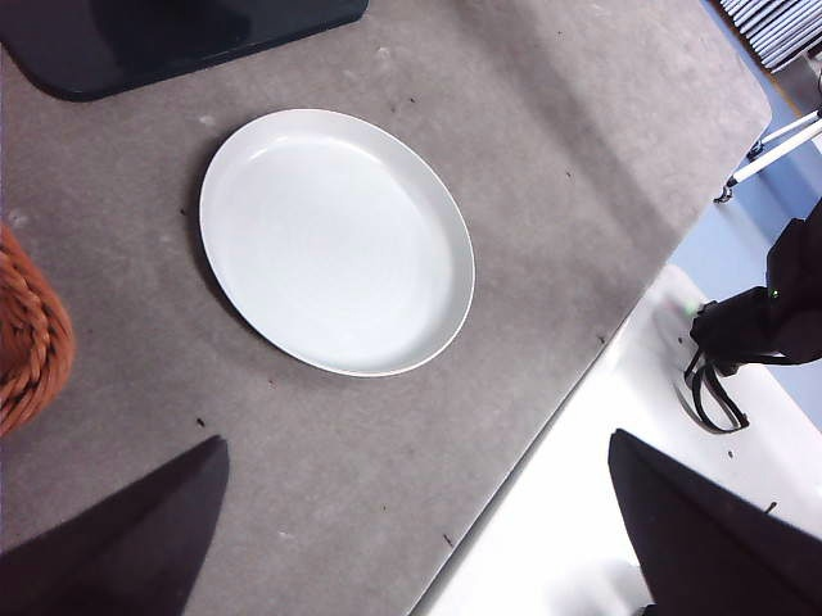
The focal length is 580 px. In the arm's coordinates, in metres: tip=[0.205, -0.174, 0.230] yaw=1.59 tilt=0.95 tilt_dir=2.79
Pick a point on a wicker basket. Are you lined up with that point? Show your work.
Wicker basket: pixel (35, 326)
Going straight down, the gripper lands at: (234, 555)
Gap right in the picture ~ -0.100 m
Gap up in the picture ~ 0.071 m
Picture right, in the arm's axes = (cos(yaw), sin(yaw)) = (cos(1.59), sin(1.59)) = (-0.019, 1.000)
Picture up, in the arm's axes = (-sin(yaw), cos(yaw)) = (-1.000, -0.019)
Move = gap right * picture right + gap up * picture up = -0.100 * (-0.019, 1.000) + 0.071 * (-1.000, -0.019) = (-0.069, -0.101) m
New position = tip + move = (0.205, -0.174) + (-0.069, -0.101) = (0.136, -0.275) m
Length of the move = sqrt((-0.069)**2 + (-0.101)**2) = 0.122 m
Lined up (within 0.02 m)? 0.122 >= 0.02, so no
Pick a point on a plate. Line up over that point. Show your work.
Plate: pixel (338, 243)
Going straight down, the gripper lands at: (234, 555)
Gap right in the picture ~ 0.036 m
Gap up in the picture ~ 0.189 m
Picture right, in the arm's axes = (cos(yaw), sin(yaw)) = (cos(1.59), sin(1.59)) = (-0.019, 1.000)
Picture up, in the arm's axes = (-sin(yaw), cos(yaw)) = (-1.000, -0.019)
Move = gap right * picture right + gap up * picture up = 0.036 * (-0.019, 1.000) + 0.189 * (-1.000, -0.019) = (-0.190, 0.032) m
New position = tip + move = (0.205, -0.174) + (-0.190, 0.032) = (0.015, -0.142) m
Length of the move = sqrt((-0.190)**2 + 0.032**2) = 0.193 m
Already lined up (within 0.02 m)? 0.193 >= 0.02, so no
